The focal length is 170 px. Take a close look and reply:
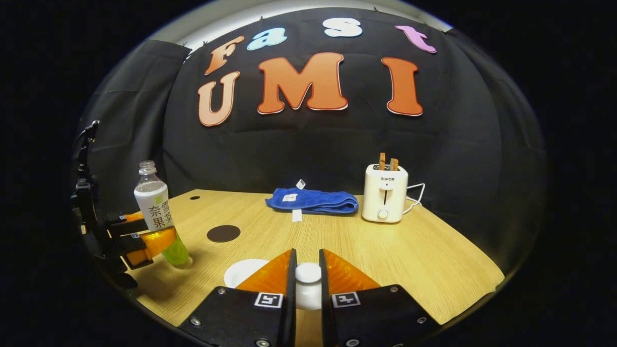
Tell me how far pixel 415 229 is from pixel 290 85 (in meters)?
0.73

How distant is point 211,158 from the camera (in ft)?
2.44

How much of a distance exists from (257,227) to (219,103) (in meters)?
0.70

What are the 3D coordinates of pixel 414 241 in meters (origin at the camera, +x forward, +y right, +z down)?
(0.288, 0.253, 0.179)

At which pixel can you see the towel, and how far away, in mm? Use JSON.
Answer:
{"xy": [315, 200], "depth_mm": 556}

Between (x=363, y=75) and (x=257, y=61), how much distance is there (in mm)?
499

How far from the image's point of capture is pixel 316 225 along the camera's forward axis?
434mm

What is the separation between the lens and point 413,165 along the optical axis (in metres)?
0.54

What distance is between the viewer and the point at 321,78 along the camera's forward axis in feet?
1.77

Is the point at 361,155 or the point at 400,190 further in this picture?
the point at 361,155

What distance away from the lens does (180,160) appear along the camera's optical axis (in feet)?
2.36

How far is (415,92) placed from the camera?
444 millimetres

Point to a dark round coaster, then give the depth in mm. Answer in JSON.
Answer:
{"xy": [223, 233], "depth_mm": 366}

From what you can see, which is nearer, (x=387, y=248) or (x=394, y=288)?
(x=394, y=288)

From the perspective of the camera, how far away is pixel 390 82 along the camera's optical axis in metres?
0.47

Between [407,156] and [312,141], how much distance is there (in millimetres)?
388

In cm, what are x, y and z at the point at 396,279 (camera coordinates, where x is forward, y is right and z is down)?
(18.5, 15.1, 20.0)

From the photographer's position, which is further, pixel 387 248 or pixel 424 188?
pixel 424 188

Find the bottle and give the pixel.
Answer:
[158,216]

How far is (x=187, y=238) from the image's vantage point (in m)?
0.31
